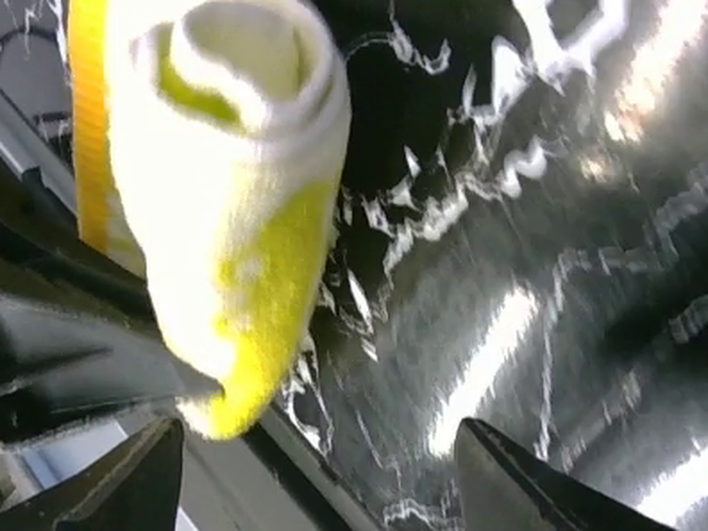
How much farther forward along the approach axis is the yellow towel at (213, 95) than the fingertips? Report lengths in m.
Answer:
~0.036 m
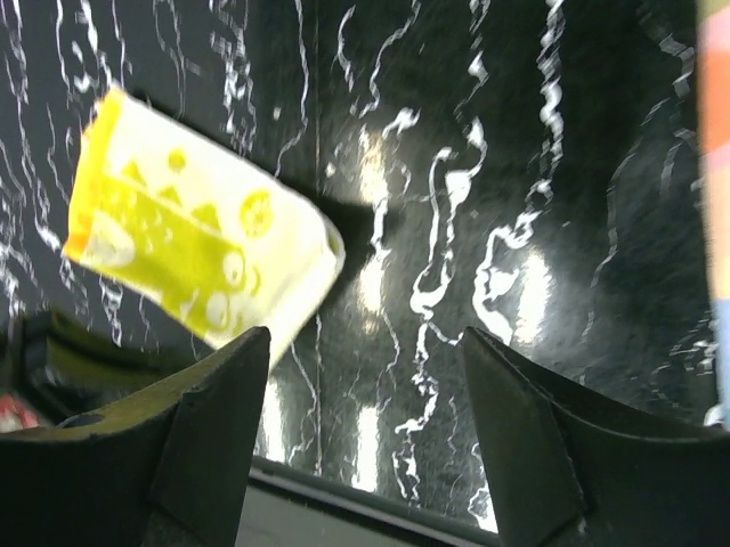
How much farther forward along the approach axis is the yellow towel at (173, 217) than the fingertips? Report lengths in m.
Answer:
~0.159 m
